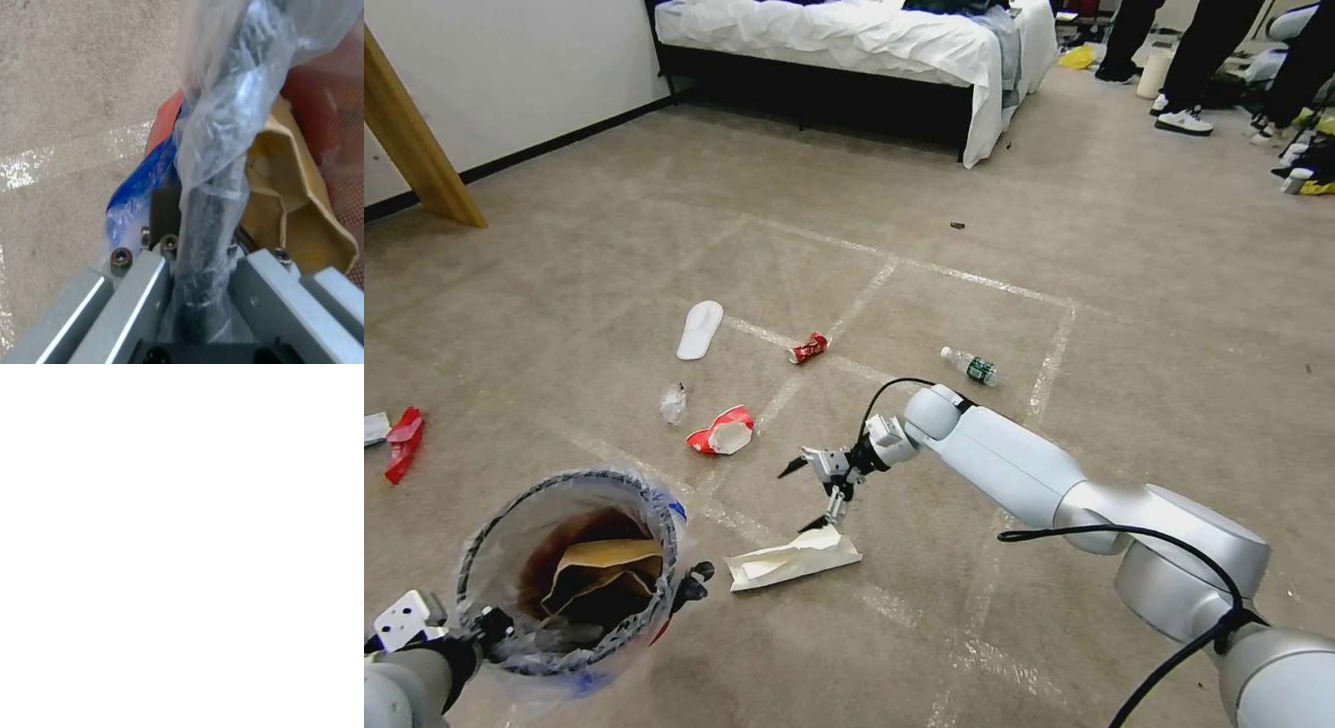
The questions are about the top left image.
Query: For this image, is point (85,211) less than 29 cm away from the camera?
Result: Nope.
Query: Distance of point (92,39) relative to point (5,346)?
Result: 40 cm.
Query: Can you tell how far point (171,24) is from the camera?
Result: 48 cm.
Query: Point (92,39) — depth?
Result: 43 cm.
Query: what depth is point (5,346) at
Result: 35 cm.
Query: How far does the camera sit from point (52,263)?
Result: 38 cm.
